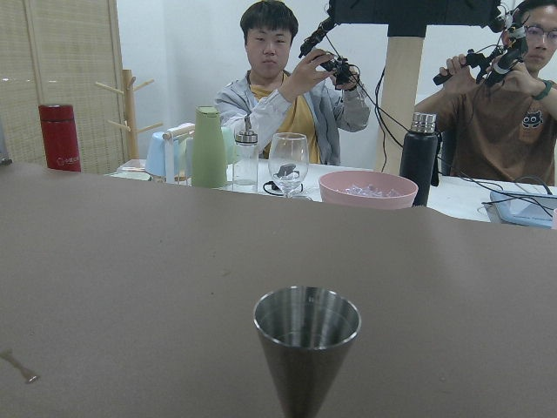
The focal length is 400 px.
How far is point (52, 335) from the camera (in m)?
0.34
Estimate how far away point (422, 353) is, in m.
0.33
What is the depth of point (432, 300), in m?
0.40
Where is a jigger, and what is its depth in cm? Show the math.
Position in the image: (308, 326)
Edge pixels: (296, 286), (328, 387)
Size in pixels = √((328 - 296)² + (387 - 286)²) = 106 px
Physical size ≈ 4.8 cm
Distance = focal length × physical size / size in pixels = 400 × 4.8 / 106 = 18.1 cm
